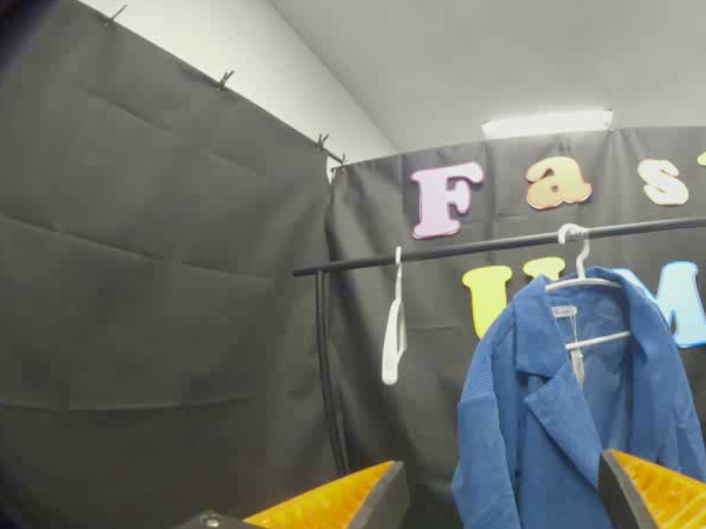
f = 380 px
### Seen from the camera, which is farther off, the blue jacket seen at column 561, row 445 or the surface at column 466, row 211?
the surface at column 466, row 211

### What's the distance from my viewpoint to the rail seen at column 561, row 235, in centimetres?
48.8 centimetres

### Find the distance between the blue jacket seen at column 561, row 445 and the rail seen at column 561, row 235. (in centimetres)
34.2 centimetres

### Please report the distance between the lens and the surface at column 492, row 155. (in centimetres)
135.4 centimetres

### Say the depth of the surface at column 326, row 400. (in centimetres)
64.8 centimetres

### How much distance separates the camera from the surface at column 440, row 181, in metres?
1.404 metres

